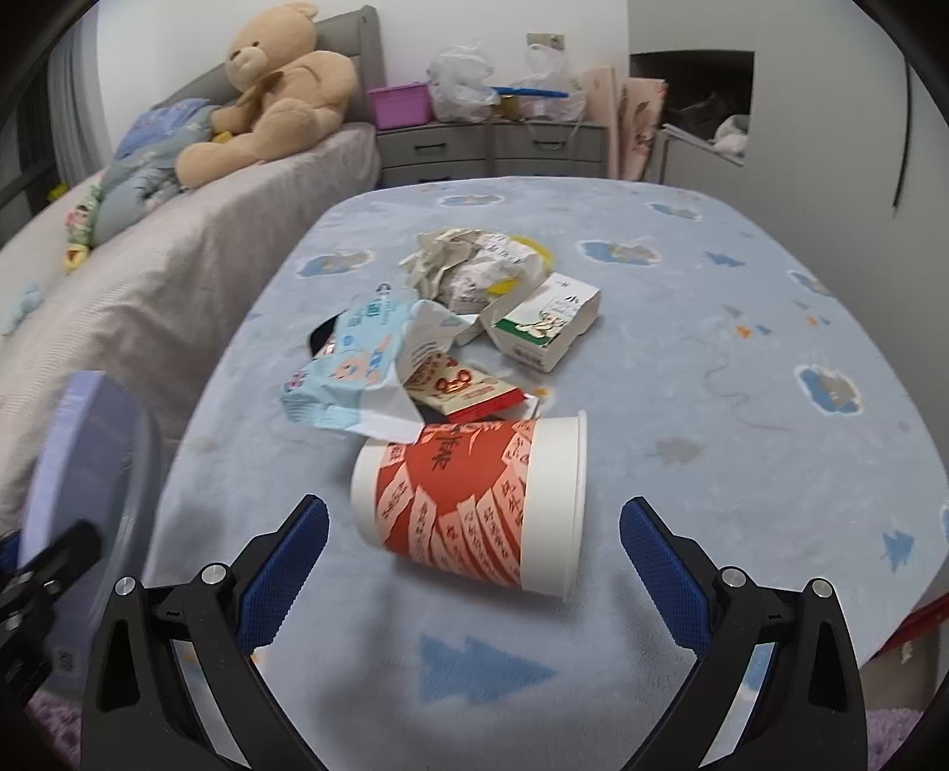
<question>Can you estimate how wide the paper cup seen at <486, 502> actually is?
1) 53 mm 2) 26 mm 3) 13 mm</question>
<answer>1</answer>
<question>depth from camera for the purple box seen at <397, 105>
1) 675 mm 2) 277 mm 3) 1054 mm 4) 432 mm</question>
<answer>3</answer>
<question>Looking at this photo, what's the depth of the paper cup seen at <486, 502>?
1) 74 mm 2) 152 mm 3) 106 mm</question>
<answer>3</answer>
